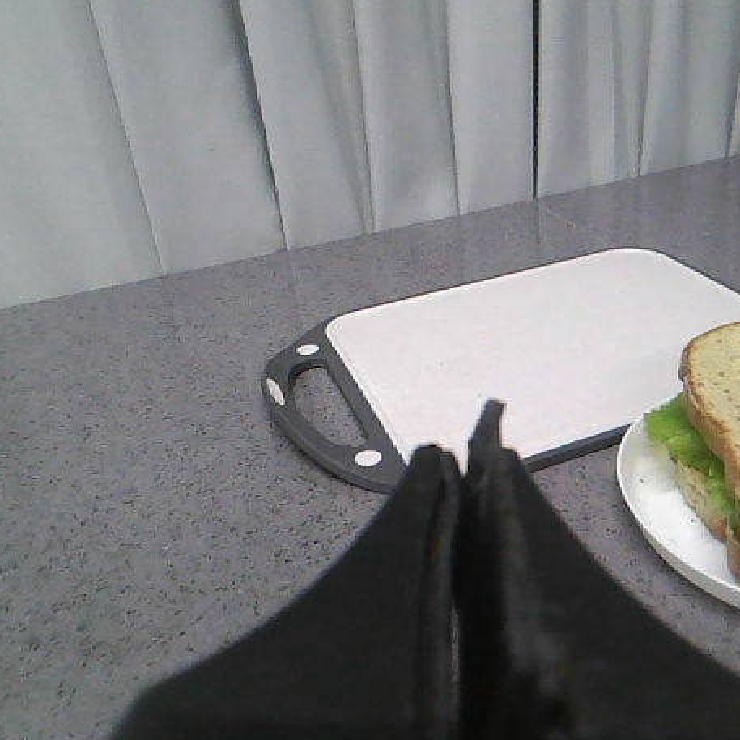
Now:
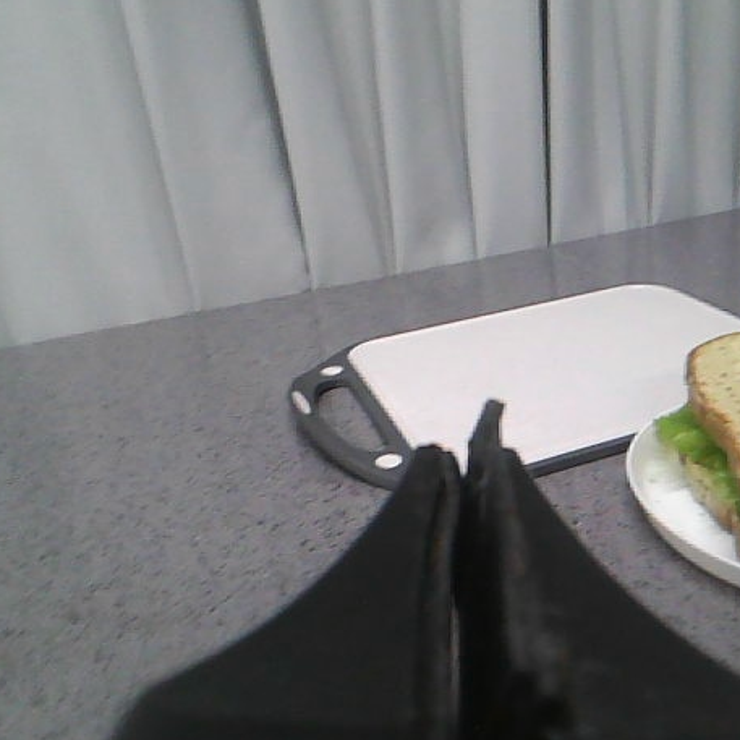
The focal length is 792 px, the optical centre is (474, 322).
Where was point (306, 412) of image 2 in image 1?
[280, 402]
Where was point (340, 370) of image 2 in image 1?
[317, 348]
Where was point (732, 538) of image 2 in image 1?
[724, 549]
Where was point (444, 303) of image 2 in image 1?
[424, 268]
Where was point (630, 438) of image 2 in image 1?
[619, 432]
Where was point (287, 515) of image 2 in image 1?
[260, 520]
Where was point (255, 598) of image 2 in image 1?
[226, 619]
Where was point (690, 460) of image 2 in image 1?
[682, 462]
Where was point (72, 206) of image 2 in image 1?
[23, 168]
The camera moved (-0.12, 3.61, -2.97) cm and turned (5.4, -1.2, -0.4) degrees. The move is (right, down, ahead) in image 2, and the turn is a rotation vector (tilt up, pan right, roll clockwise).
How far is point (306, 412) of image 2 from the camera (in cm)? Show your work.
Match in image 1: (280, 402)
Lens distortion: small
Corrected for the turn = (280, 402) rotated by (-5.4, 1.2, 0.4) degrees = (294, 476)
Disparity in y = 476 - 412 = 64 px
Pixels from centre = 476 - 322 = 154 px
Depth = (focal length × move down - pixels from centre × move ahead) / disparity = (792 × 3.61 - 154 × (-2.97)) / 64 = (2859.12 - (-457.38)) / 64 = 3316.5 / 64 = 51.8 cm
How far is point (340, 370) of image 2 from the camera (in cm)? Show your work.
Match in image 1: (317, 348)
Lens distortion: small
Corrected for the turn = (317, 348) rotated by (-5.4, 1.2, 0.4) degrees = (333, 422)
Disparity in y = 422 - 370 = 52 px
Pixels from centre = 422 - 322 = 100 px
Depth = (focal length × move down - pixels from centre × move ahead) / disparity = (792 × 3.61 - 100 × (-2.97)) / 52 = (2859.12 - (-297)) / 52 = 3156.12 / 52 = 60.7 cm
